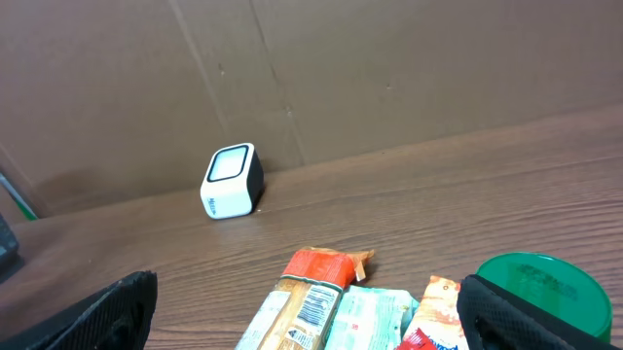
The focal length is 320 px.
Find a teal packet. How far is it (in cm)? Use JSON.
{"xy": [375, 312], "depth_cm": 27.0}
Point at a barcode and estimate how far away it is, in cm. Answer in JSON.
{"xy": [314, 312], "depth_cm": 27.8}
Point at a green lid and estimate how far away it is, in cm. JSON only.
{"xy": [539, 277], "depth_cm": 18.8}
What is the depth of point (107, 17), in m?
0.599
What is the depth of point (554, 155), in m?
0.436
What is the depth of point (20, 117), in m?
0.752
